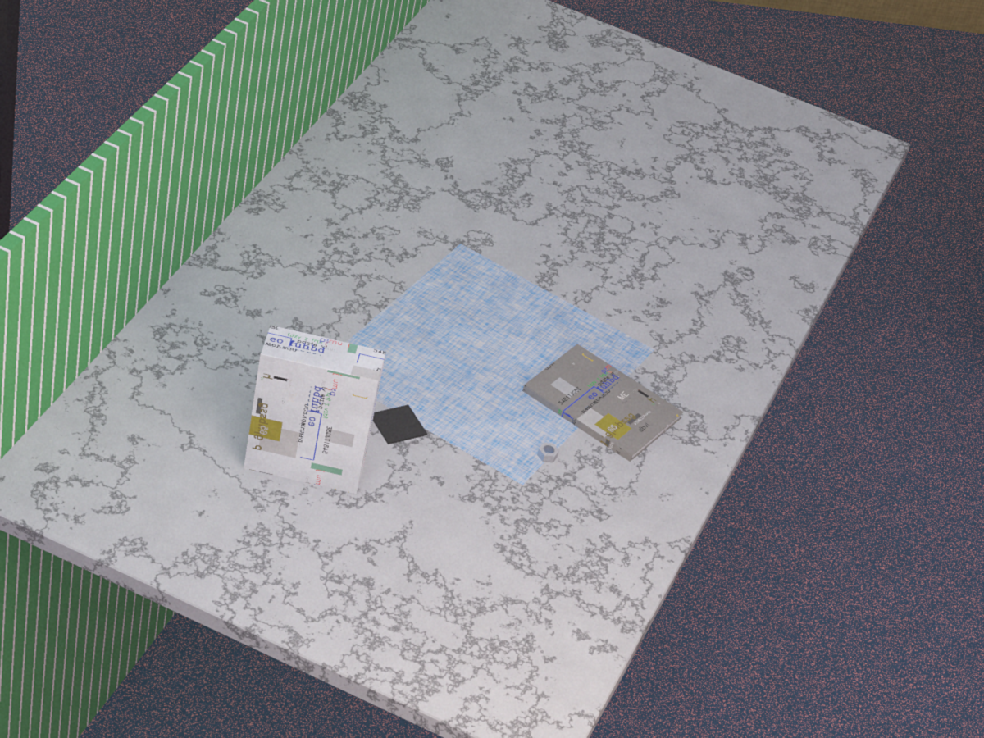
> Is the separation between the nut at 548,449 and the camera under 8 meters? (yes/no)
yes
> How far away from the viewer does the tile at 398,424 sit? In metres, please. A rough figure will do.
3.3 meters
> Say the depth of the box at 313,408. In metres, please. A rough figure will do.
3.1 meters
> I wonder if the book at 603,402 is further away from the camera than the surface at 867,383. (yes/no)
no
